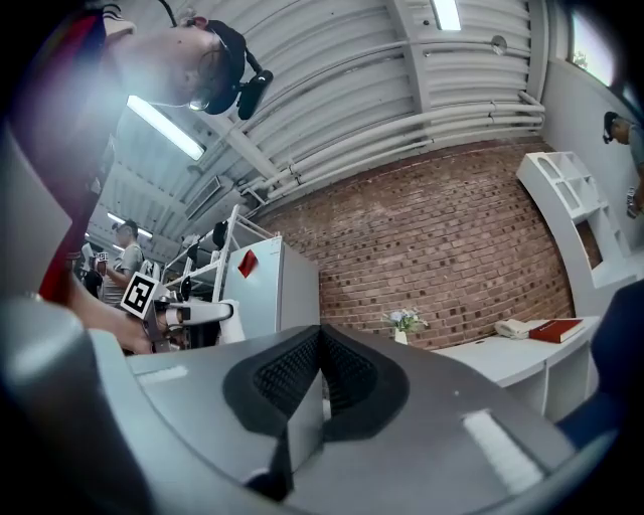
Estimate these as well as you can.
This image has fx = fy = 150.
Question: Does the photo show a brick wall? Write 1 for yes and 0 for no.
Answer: 1

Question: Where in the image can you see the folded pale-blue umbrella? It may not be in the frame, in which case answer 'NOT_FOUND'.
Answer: NOT_FOUND

